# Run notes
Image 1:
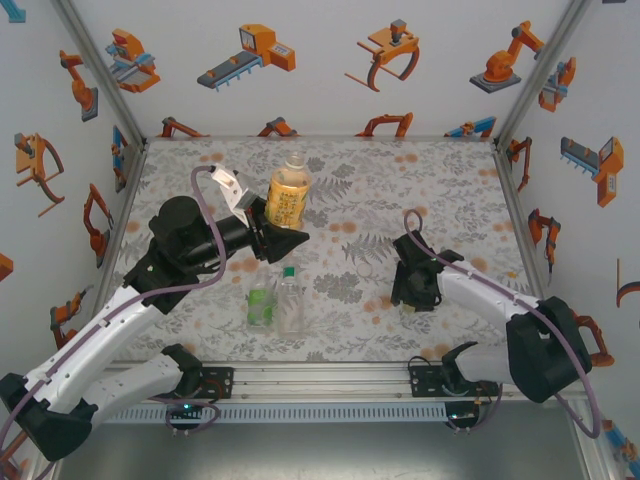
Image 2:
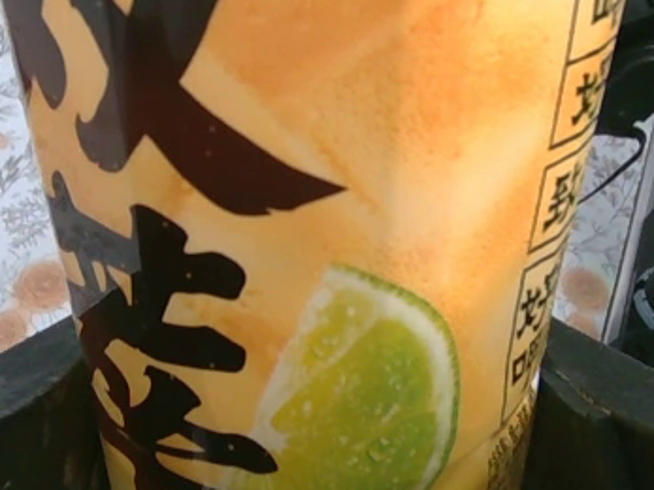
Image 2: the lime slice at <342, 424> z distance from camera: 7.7 centimeters
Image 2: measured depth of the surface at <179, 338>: 7.4 centimeters
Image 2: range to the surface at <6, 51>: 63.2 centimeters
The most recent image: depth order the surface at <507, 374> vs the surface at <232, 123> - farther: the surface at <507, 374>
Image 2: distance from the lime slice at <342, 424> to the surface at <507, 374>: 2.0 centimeters
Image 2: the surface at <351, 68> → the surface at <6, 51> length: 66.0 centimeters
